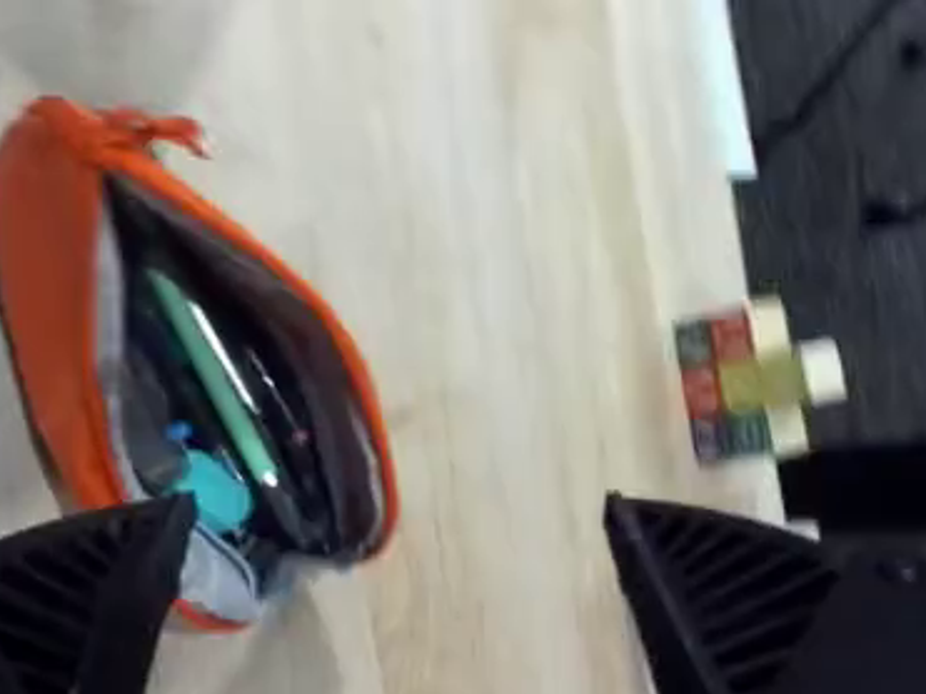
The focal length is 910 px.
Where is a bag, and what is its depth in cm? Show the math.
Position in the image: (190, 365)
Opposite edges: (5, 135), (312, 557)
Size in pixels = √((312 − 5)² + (557 − 135)²) = 522 px
Physical size ≈ 20.8 cm
Distance from the camera = focal length × physical size / size in pixels = 910 × 20.8 / 522 = 36.3 cm
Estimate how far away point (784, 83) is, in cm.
212.7
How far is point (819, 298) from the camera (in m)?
2.123
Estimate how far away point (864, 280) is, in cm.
221.1
